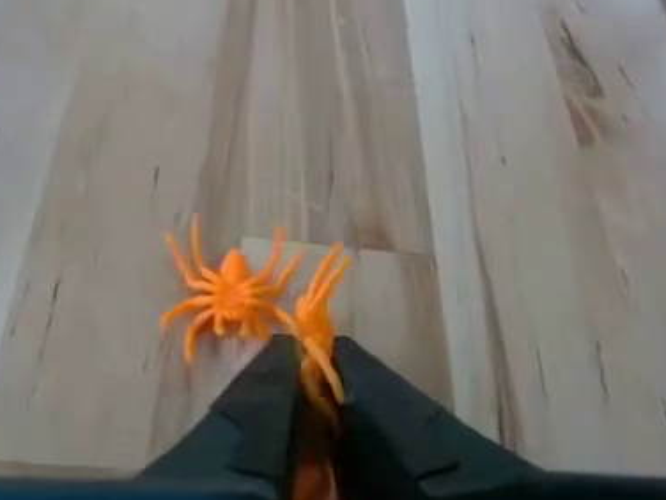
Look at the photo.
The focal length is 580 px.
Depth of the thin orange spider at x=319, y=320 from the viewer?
Close to 11.5 centimetres.
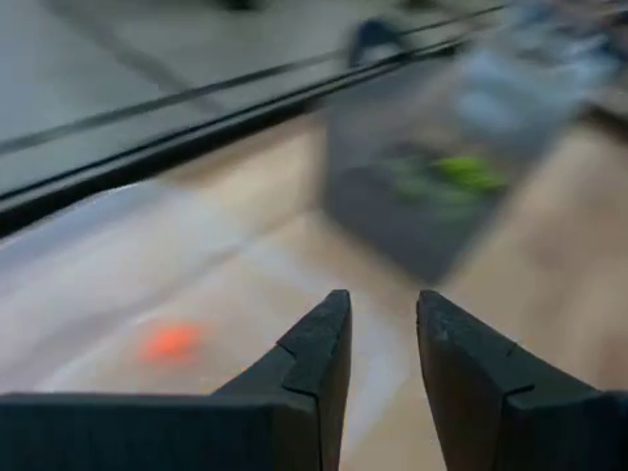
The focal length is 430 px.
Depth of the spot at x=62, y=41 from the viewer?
Close to 235.4 centimetres.
